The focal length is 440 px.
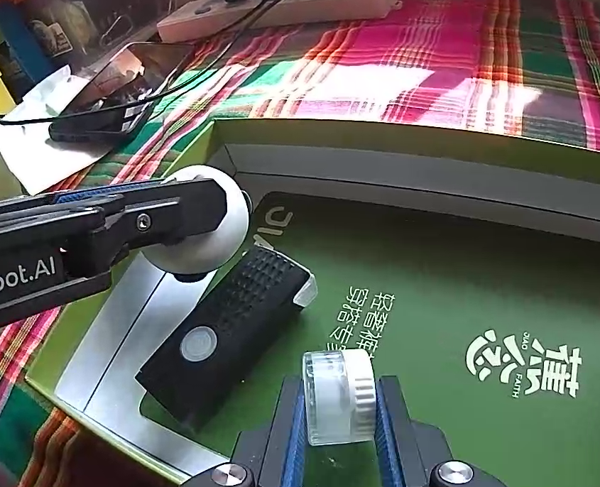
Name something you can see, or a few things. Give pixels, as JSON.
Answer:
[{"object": "small clear jar", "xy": [338, 397]}]

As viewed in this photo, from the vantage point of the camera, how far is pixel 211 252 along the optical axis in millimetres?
161

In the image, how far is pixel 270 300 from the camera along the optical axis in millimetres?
142

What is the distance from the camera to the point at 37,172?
25.7 centimetres

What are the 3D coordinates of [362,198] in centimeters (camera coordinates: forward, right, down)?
(19.4, 2.8, -2.0)

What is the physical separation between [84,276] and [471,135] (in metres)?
0.140

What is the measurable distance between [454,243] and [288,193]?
3.22 inches

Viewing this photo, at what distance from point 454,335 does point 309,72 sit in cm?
22.3

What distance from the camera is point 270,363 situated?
0.151m

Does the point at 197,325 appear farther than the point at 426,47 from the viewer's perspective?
No

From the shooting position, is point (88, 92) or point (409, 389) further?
point (88, 92)

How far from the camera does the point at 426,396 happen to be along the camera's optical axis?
0.128m

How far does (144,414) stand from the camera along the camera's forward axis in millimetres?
148

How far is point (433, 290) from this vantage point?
15.3 cm

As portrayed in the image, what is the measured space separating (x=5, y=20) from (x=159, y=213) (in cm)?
55.1

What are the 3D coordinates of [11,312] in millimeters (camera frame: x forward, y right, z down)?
(69, -55, 11)

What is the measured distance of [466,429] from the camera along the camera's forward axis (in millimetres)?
118

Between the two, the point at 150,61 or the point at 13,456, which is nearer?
the point at 13,456
